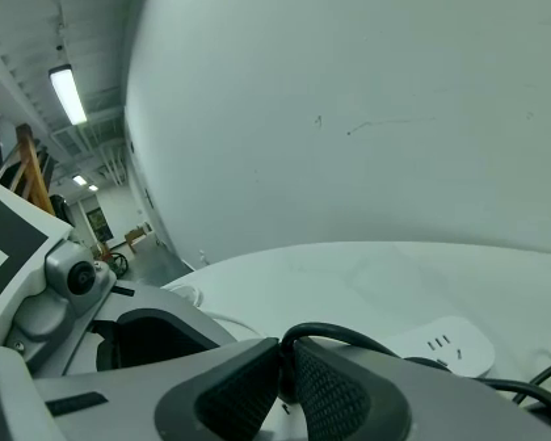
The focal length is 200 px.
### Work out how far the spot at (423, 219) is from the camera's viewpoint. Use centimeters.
Approx. 26.5 centimeters

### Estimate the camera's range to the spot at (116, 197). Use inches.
Approx. 148.6 inches

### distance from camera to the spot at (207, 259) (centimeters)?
Approx. 137.4 centimeters

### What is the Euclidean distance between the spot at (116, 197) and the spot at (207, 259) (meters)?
Approx. 3.962 meters

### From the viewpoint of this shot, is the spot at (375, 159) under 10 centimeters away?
Nope

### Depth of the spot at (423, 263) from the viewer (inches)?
Approx. 8.4 inches

